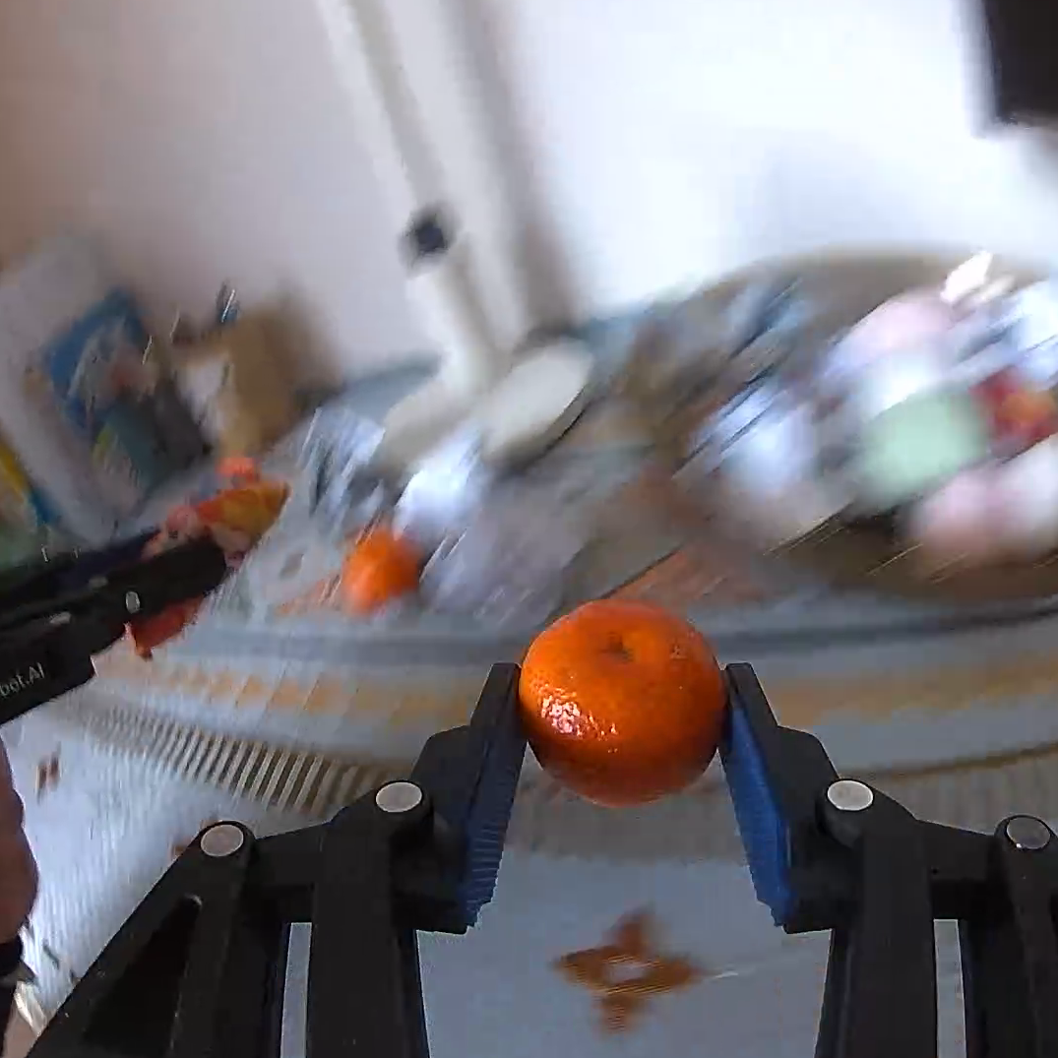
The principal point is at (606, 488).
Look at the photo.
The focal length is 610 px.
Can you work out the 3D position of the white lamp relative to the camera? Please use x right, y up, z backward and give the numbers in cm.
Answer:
(-6.0, 7.9, -38.6)
